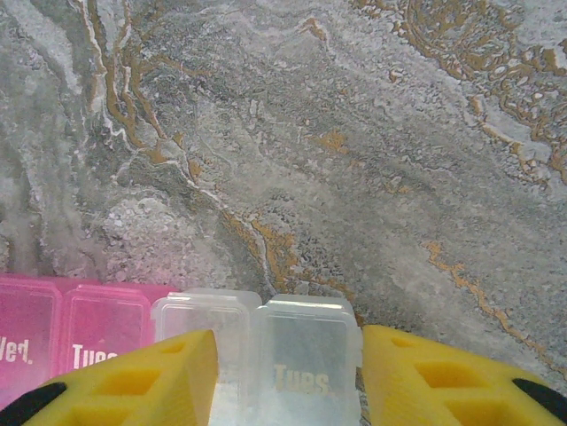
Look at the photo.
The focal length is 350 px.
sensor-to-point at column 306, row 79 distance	116 millimetres
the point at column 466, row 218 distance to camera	107 millimetres
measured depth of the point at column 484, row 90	108 millimetres
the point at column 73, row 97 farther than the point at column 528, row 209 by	24 millimetres
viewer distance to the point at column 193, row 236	120 millimetres
